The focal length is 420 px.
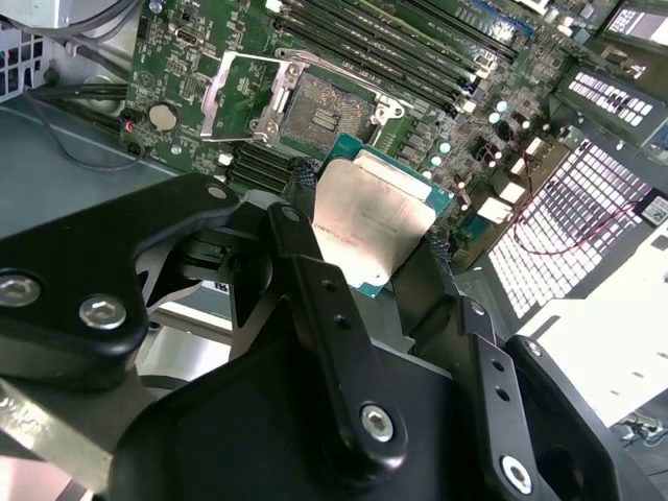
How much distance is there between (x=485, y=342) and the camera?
0.098 metres

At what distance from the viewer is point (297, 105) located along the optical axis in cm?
30.7

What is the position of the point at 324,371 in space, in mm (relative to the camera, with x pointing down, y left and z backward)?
(20, 1, -66)

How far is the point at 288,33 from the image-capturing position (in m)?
0.281

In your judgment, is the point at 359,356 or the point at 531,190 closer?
the point at 359,356

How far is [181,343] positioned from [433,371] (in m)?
0.364

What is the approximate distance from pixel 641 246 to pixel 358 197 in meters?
0.158

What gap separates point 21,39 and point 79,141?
73 mm

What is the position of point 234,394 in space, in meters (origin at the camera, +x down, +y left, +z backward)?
(0.022, 0.015, -0.063)

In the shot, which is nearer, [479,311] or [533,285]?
[479,311]

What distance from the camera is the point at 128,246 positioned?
0.250 feet

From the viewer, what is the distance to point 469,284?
0.324 meters

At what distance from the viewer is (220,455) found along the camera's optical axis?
54mm

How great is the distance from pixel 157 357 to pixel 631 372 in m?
0.528

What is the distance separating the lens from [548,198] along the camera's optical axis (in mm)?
296

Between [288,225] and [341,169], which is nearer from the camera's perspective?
[288,225]

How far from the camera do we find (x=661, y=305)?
1.371 ft
